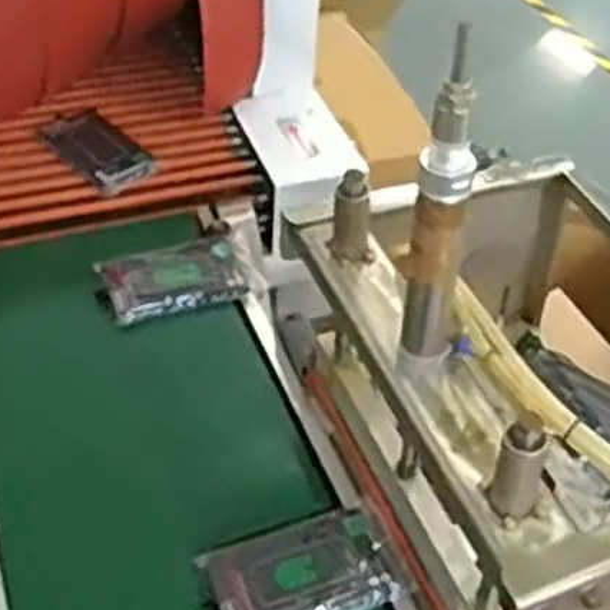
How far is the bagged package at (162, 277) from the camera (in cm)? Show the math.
Endpoints: (101, 301), (242, 261)
Real size ≈ 15.3 cm
Size in pixels = sqrt((242 - 101)^2 + (301 - 261)^2) = 147 px
Focal length ≈ 1020 px
Distance = focal length * real size / size in pixels = 1020 * 15.3 / 147 = 106.2 cm
